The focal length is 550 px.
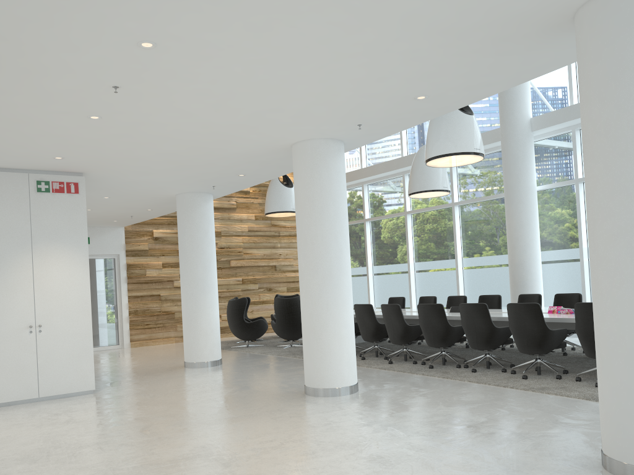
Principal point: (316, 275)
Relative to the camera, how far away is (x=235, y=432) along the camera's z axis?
203 inches

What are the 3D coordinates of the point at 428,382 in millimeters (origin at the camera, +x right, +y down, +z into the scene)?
(1446, 1387, 7106)

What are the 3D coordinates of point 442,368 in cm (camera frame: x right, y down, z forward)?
(184, 137, 807)

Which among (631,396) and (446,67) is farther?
(446,67)

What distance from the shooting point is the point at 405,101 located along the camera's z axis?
5397 millimetres

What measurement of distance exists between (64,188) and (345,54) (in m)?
5.00

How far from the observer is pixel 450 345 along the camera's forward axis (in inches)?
319

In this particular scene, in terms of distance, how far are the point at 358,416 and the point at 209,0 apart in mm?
3924

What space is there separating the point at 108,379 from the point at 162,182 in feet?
10.8

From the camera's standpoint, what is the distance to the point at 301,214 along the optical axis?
669 cm

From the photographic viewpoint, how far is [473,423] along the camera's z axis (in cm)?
499

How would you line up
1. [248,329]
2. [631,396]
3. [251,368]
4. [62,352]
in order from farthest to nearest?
[248,329] > [251,368] > [62,352] > [631,396]

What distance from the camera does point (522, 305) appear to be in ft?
22.6

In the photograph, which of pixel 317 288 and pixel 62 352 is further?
pixel 62 352

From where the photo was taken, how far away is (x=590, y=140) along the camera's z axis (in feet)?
11.9

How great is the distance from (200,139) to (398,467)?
14.0ft

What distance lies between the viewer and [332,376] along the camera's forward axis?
6544 millimetres

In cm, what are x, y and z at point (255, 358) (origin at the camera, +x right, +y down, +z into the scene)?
(-118, 159, 1053)

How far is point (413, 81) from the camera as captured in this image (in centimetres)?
487

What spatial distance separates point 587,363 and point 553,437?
386 centimetres

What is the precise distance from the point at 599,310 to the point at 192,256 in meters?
7.28

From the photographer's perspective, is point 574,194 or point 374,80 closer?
point 374,80

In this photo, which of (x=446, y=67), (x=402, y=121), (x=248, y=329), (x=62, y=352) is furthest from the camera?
(x=248, y=329)
